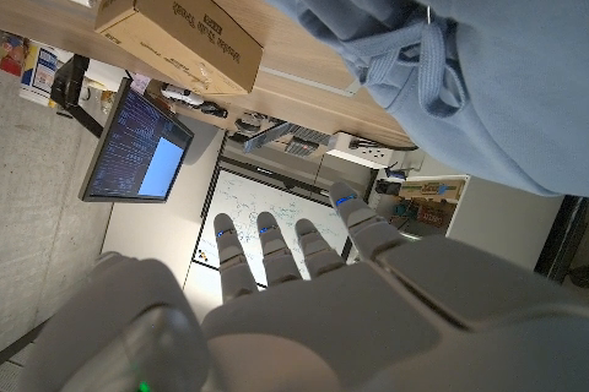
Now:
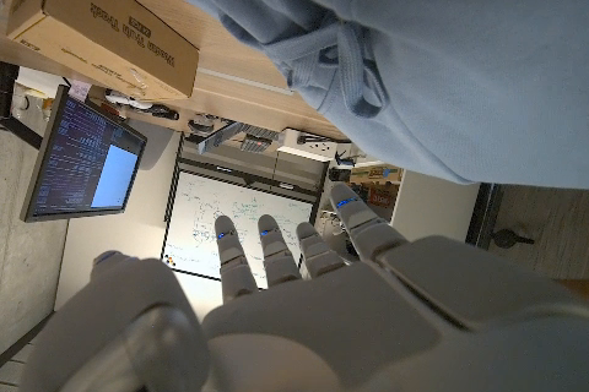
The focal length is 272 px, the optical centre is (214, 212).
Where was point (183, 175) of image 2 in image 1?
[223, 174]
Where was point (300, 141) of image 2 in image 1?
[352, 145]
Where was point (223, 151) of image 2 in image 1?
[265, 153]
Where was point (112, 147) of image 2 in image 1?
[162, 139]
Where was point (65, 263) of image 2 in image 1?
[105, 247]
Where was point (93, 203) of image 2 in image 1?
[140, 191]
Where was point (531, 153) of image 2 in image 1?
out of view
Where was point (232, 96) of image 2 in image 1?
[288, 95]
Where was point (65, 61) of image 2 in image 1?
[140, 54]
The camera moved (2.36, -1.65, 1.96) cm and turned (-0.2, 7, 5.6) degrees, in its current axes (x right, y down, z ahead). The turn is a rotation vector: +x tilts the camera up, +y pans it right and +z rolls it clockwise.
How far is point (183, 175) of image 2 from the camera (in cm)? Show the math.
Match in image 1: (223, 174)
Lens distortion: small
Corrected for the turn = (223, 174) rotated by (0.2, -7, -5.6) degrees = (186, 174)
Shift in x = 186 − 183 = 3 px, too small to triangulate
Depth ≈ 224.0 cm
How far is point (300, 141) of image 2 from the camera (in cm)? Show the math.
Match in image 1: (352, 145)
Lens distortion: small, but non-square pixels can throw off triangulation
Depth ≈ 68.1 cm
